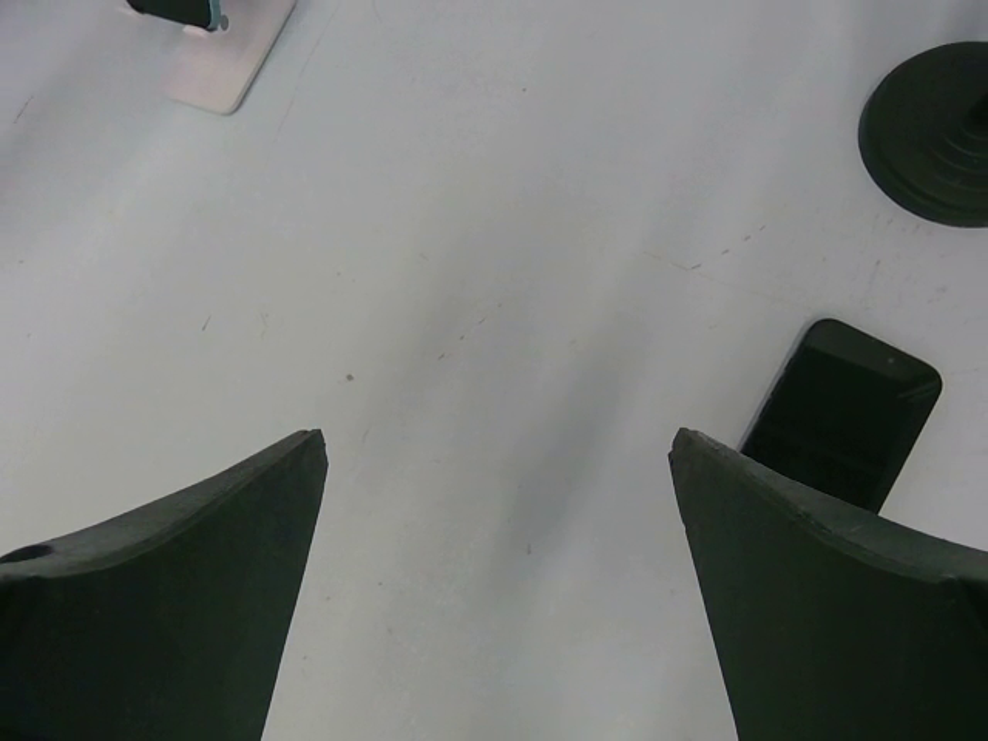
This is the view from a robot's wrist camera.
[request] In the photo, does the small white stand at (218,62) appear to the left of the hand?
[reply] Yes.
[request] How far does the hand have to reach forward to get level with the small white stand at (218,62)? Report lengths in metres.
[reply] Approximately 0.356 m.
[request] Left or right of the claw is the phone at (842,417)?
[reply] Right.
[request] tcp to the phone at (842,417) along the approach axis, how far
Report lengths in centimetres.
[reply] Approximately 9.6 cm.
